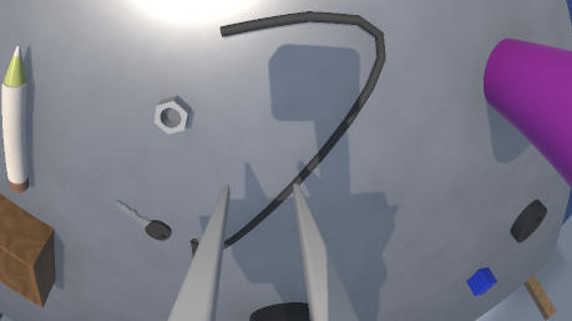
- Fingertips to the roll of tape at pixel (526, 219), what's the distance in m? Tell me briefly.
- Estimated at 0.352 m.
- gap between jaw tips and the marker in m? Answer in a sentence.
- It measures 0.151 m.
- Which is closest to the gripper fingers — the tray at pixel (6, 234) or the key? Answer in a sentence.
- The key is the nearer one.
- The cup at pixel (537, 107) — how much sideways and how much up or down to line up in m? Answer in a sentence.
- Move the gripper 0.142 m right and 0.046 m up.
